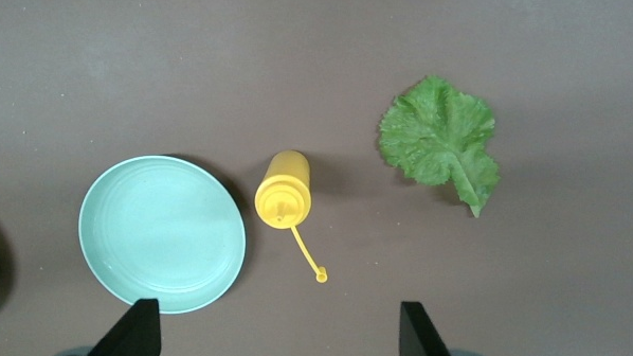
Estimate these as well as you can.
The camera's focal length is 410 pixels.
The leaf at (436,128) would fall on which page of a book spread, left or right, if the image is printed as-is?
right
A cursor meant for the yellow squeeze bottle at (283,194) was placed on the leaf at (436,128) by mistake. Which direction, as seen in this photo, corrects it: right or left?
left
